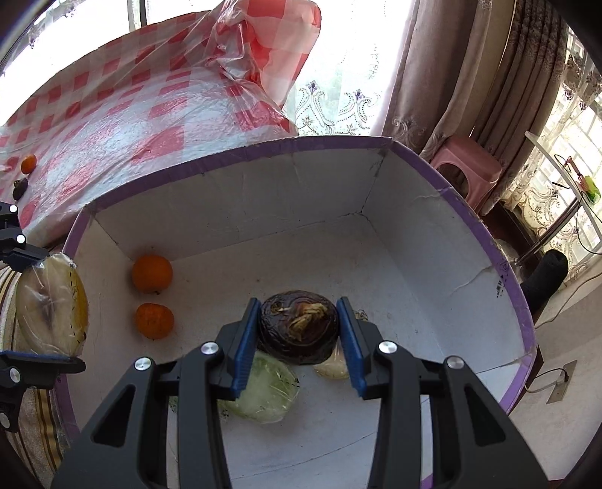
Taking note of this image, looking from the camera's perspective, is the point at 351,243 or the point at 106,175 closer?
the point at 106,175

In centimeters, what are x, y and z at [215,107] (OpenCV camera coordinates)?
(-10.0, -16.6, 22.5)

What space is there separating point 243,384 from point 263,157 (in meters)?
0.167

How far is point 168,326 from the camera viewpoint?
0.177m

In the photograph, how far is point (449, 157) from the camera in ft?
2.510

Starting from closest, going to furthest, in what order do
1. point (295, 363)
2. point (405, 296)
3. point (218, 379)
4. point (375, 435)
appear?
point (218, 379)
point (295, 363)
point (375, 435)
point (405, 296)

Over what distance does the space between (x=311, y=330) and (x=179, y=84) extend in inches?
17.72

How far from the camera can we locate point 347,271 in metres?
0.246

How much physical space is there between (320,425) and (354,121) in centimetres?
112.1

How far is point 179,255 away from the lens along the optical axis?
23.2 centimetres

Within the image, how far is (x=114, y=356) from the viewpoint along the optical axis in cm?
13.4

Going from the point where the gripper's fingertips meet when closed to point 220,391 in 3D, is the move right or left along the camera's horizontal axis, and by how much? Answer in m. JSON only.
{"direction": "left", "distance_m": 0.028}

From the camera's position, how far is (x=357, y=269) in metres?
0.248

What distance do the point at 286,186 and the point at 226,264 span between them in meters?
0.104

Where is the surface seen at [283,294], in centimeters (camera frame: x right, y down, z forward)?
(-0.8, 2.4, 11.5)

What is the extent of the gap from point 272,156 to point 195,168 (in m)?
0.065

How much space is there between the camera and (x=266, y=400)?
0.143m

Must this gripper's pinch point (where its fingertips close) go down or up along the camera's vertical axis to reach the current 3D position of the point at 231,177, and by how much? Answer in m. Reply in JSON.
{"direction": "up", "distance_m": 0.096}

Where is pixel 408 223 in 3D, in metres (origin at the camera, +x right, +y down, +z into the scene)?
(0.114, -0.025, 0.224)

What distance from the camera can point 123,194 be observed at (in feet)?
0.477

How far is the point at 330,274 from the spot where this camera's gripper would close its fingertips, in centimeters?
11.8

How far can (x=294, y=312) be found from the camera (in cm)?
10.4

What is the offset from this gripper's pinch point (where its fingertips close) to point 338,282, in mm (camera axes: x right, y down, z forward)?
(39, 0, 110)

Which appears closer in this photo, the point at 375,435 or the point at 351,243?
the point at 375,435

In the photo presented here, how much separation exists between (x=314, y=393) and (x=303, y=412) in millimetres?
21

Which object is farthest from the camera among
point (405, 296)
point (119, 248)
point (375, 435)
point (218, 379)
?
point (405, 296)

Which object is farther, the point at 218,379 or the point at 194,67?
the point at 194,67
